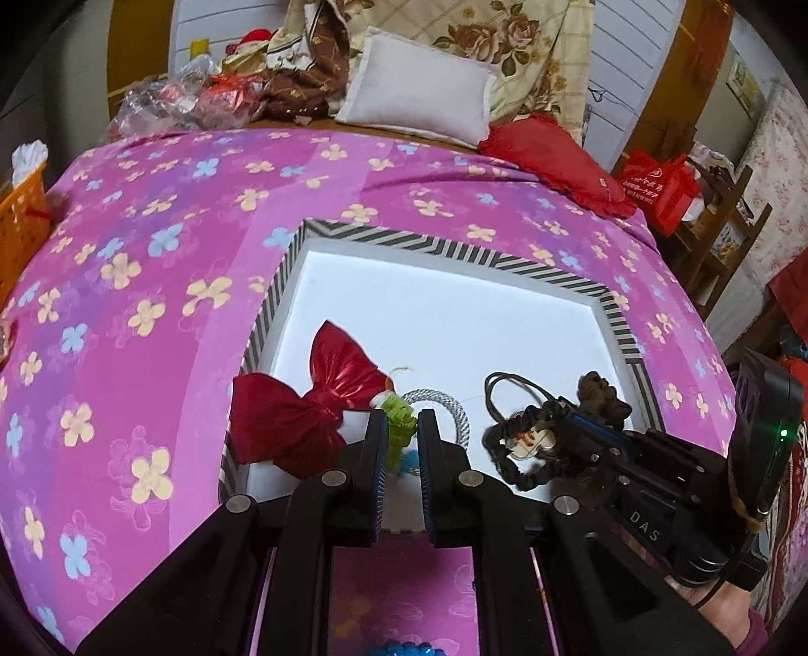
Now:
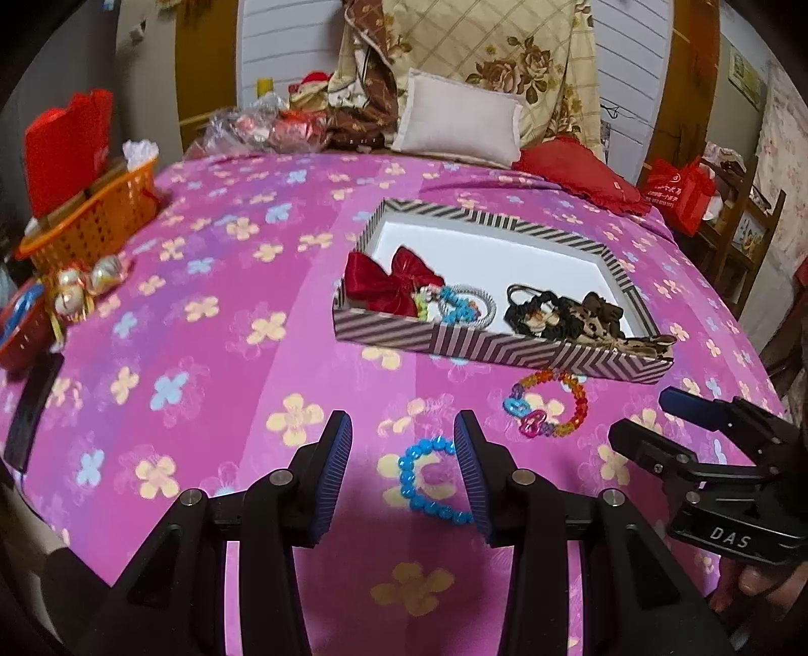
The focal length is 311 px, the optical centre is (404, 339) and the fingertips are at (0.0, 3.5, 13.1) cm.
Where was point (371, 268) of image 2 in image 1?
[274, 395]
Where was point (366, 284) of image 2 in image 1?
[266, 428]
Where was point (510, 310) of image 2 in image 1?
[490, 431]
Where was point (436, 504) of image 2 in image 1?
out of view
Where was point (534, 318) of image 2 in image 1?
[522, 442]
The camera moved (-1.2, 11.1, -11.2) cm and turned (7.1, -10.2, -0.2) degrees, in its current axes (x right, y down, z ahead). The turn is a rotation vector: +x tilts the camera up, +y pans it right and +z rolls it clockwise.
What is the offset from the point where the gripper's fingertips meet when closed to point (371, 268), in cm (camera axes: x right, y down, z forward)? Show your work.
In image 1: (274, 395)
Lens distortion: small
Without the rotation = (274, 395) rotated by (-7.1, 10.2, 0.2) degrees = (332, 431)
Parallax in y = 431 − 268 = 163 px
Pixels from centre = 431 − 339 = 92 px
Depth = (focal length × move down − pixels from centre × move ahead) ÷ parallax = (311 × 11.1 − 92 × (-11.2)) ÷ 163 = (3452.1 − (-1030.4)) ÷ 163 = 4482.5 ÷ 163 = 27.5 cm
Right of the camera = (x − centre x) × depth ÷ focal length = (371 − 404) × 27.5 ÷ 311 = -2.9 cm
Down from the camera = (y − centre y) × depth ÷ focal length = (268 − 339) × 27.5 ÷ 311 = -6.3 cm
Offset = (right, down, depth) − fingertips = (-2.9, -6.3, 27.5) − (0.0, 3.5, 13.1) = (-2.9, -9.8, 14.4) cm
Would the fingertips close on that exact spot? no
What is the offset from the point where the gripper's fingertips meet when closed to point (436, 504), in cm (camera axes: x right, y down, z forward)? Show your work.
In image 1: out of view, so can't triangulate
Depth ≈ 16.5 cm
Right of the camera ≈ 1.9 cm
Down from the camera ≈ 9.8 cm
Offset = (right, down, depth) − fingertips = (1.9, 9.8, 16.5) − (0.0, 3.5, 13.1) = (1.9, 6.3, 3.4) cm
Would the fingertips close on that exact spot? no
